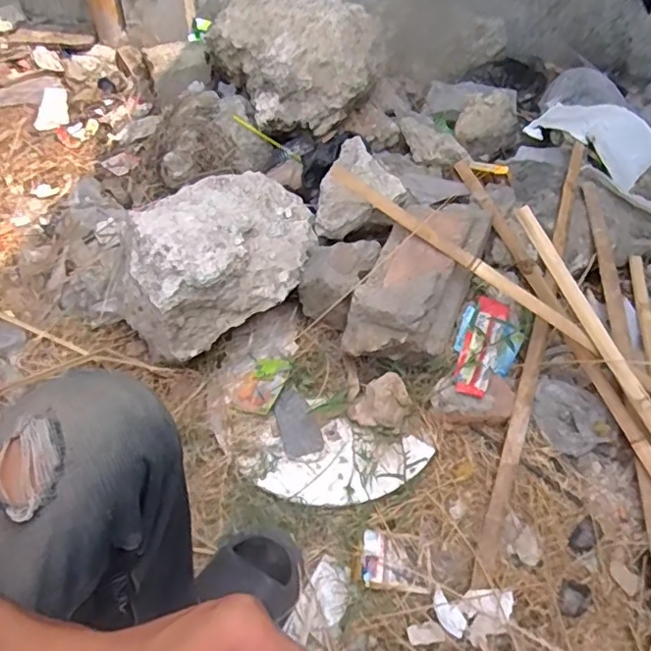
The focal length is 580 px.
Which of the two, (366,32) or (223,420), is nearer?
(223,420)

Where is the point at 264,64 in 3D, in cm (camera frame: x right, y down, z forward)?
(-12.2, -52.5, 111.8)

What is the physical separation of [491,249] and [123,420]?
836 millimetres

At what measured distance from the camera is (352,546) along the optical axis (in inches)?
32.18

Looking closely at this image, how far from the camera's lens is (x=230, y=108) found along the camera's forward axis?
3.798 feet

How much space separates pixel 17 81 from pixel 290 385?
103.1 cm

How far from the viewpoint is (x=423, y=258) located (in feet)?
3.001

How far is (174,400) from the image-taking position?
93.1 centimetres

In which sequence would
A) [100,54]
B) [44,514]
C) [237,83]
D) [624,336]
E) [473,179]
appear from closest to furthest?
[44,514], [624,336], [473,179], [237,83], [100,54]

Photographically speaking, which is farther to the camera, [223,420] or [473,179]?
[473,179]

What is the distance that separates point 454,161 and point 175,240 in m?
0.624

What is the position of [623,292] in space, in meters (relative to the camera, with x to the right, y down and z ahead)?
(0.537, -0.062, 1.027)

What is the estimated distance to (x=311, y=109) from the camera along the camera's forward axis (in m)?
1.110

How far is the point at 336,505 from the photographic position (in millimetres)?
844

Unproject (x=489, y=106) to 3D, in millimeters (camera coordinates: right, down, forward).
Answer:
(360, -481, 1220)

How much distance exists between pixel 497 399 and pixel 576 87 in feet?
2.810

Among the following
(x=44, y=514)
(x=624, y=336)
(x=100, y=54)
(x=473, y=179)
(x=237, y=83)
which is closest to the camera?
(x=44, y=514)

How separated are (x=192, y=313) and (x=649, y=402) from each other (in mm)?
676

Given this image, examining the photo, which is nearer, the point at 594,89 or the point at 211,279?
the point at 211,279

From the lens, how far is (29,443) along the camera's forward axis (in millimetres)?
364

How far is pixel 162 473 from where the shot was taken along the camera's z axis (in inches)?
16.11

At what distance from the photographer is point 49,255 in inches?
41.21

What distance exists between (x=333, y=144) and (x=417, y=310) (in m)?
0.429
